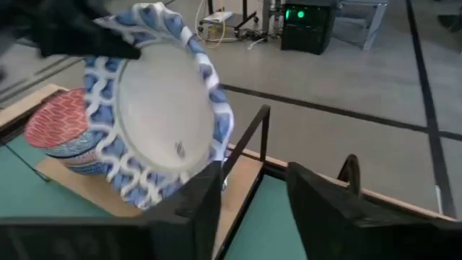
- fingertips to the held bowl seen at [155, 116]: 17.8 centimetres
